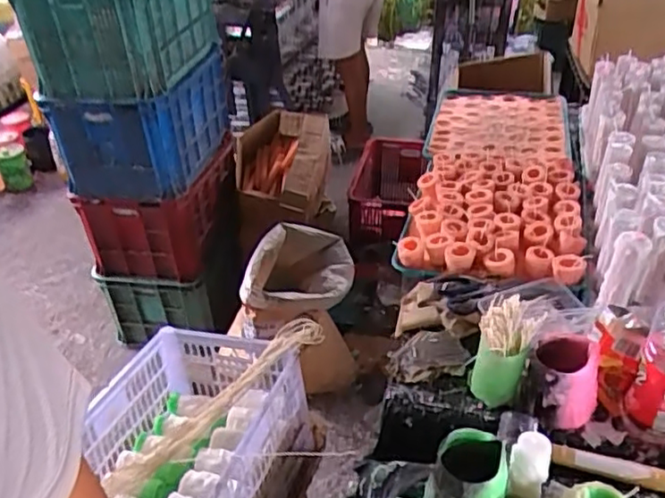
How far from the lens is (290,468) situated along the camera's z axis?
108.7 centimetres

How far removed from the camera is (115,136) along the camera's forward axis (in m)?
1.509

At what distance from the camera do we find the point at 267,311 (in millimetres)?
1509

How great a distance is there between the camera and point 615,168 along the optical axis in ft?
3.656

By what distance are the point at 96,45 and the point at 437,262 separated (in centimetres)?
88.9

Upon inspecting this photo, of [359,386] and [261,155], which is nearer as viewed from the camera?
[359,386]

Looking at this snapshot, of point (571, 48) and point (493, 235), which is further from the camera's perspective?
point (571, 48)

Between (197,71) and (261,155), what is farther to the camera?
(261,155)

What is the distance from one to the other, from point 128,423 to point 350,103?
1.890 meters

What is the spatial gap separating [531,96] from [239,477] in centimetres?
128.1

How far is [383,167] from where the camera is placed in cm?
222.2

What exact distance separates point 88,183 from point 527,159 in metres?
1.067

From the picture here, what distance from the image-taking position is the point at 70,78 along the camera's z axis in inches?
56.90

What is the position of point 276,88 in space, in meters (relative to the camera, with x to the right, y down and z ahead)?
(-0.220, -0.633, 2.482)

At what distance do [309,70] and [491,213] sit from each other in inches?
64.99

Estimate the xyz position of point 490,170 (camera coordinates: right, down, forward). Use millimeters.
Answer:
(327, -162, 1306)

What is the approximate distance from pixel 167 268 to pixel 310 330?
0.737 m

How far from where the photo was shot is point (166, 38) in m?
1.435

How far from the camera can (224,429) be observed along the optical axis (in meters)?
1.061

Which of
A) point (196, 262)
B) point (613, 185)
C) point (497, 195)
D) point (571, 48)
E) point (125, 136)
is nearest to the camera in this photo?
point (613, 185)

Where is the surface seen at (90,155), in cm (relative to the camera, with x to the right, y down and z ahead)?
(-60.4, -23.4, 157.3)

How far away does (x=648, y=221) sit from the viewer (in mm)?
1005

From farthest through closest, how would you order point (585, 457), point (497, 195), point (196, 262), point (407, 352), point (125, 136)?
point (196, 262) > point (125, 136) > point (497, 195) > point (407, 352) > point (585, 457)
